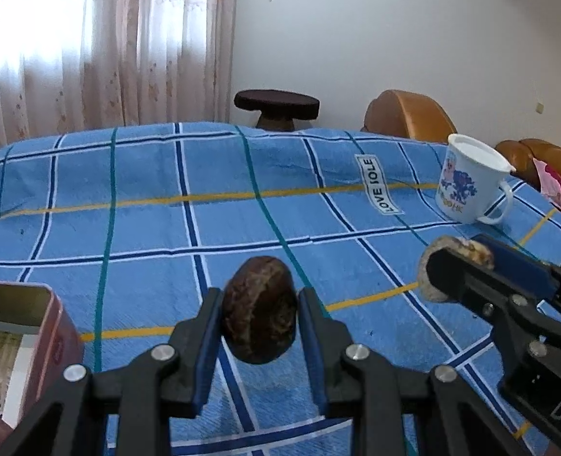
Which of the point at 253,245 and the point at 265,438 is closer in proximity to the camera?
the point at 265,438

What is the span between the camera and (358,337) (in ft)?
0.61

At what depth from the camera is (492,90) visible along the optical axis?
6.272ft

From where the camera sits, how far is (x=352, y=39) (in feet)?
6.45

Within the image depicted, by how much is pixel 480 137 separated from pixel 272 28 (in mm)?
2035

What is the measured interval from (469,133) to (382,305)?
2673 mm

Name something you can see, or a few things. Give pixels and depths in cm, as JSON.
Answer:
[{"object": "dark brown round fruit", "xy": [260, 309], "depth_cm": 10.2}, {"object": "blue checked tablecloth", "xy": [171, 229], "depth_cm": 25.8}]

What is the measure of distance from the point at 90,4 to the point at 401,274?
1.42 metres

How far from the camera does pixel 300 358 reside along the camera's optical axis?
170 mm

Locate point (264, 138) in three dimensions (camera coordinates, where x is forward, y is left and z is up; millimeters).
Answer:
(336, 19, 104)

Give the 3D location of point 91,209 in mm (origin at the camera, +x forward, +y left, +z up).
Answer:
(259, 193, 18)

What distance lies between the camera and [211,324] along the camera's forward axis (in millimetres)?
93

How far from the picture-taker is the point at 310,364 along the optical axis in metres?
0.09

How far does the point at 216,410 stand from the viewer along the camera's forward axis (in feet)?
0.44

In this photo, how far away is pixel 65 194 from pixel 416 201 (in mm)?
435

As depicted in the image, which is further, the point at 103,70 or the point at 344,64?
the point at 344,64

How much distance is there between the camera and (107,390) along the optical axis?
0.06 metres

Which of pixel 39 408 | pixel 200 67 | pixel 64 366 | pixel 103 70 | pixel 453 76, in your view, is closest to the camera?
pixel 39 408
